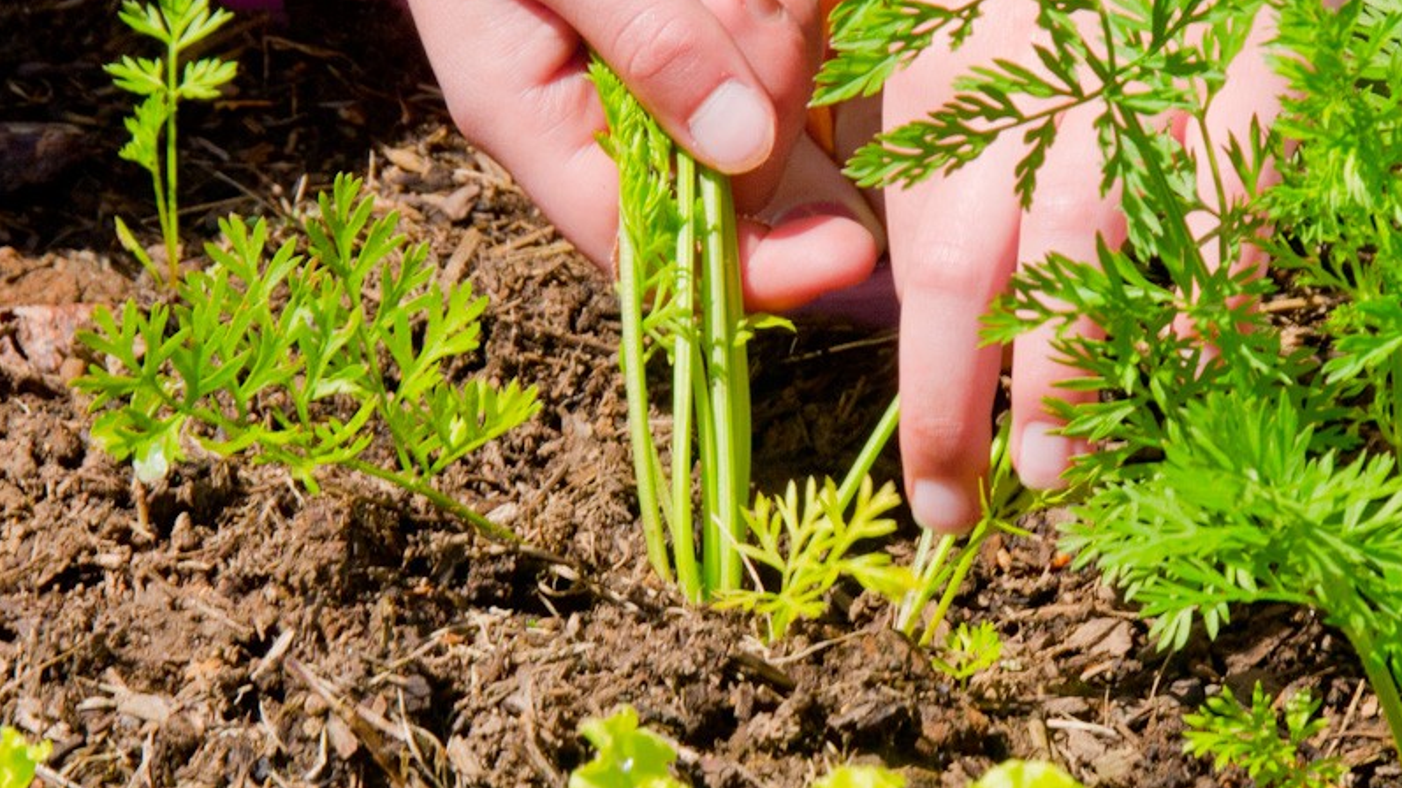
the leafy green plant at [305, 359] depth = 48.8 centimeters.
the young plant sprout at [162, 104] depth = 54.6 centimeters.
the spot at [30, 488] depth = 52.6 centimeters.
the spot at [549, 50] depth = 54.5 centimeters.
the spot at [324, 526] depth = 50.9 centimeters.
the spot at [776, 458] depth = 55.5 centimeters.
